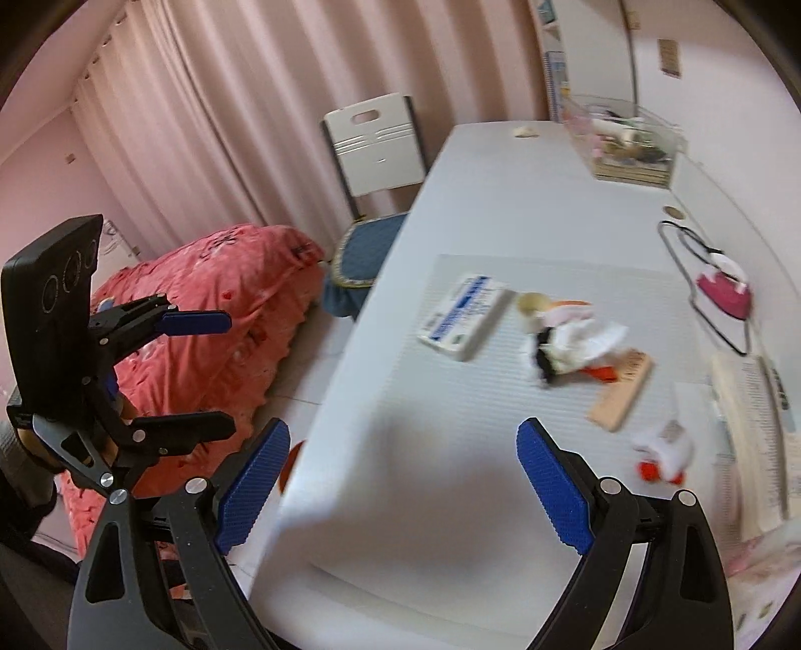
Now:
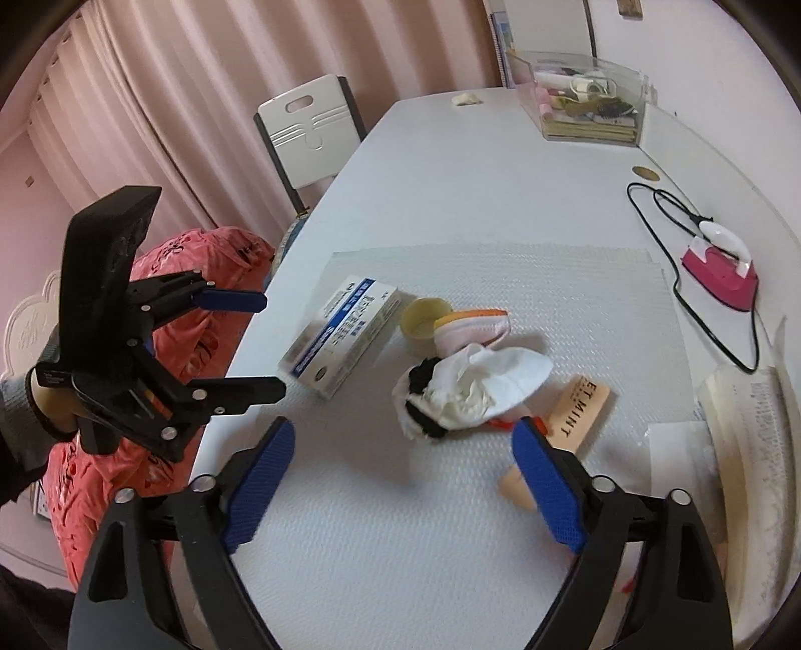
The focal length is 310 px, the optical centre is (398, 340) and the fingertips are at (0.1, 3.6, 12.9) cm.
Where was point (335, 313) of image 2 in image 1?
[459, 298]
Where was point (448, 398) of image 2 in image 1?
[566, 348]
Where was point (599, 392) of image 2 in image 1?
[646, 358]
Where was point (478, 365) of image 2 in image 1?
[583, 329]
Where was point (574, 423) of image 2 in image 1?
[632, 374]
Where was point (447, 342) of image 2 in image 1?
[553, 319]
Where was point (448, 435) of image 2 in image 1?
[553, 383]
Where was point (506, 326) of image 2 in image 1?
[588, 313]
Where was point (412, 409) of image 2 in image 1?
[541, 356]
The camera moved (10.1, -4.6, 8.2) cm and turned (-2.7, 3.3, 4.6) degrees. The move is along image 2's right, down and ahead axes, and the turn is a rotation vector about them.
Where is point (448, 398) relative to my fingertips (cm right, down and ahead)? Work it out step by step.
Match in image 1: (566, 348)
Lens distortion: too large to triangulate
Depth by eye ≈ 16.4 cm
Right of the camera = (x - centre x) · depth / focal length = (448 - 398) · 16.4 / 310 = 2.6 cm
Down from the camera = (y - centre y) · depth / focal length = (398 - 340) · 16.4 / 310 = 3.1 cm
From the fingertips = (right, down, depth) - fingertips = (2.6, 3.1, 16.4) - (0.1, 3.6, 12.9) = (2.5, -0.5, 3.5) cm
Between the fingers? no
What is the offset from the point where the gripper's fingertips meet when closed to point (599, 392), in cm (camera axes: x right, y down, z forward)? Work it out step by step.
Match in image 1: (646, 358)
Lens distortion: too large to triangulate
Depth by eye ≈ 16.5 cm
Right of the camera ≈ 12.8 cm
Down from the camera ≈ 3.3 cm
From the fingertips = (right, down, depth) - fingertips = (12.8, 3.3, 16.5) - (0.1, 3.6, 12.9) = (12.7, -0.3, 3.6) cm
Between the fingers? no
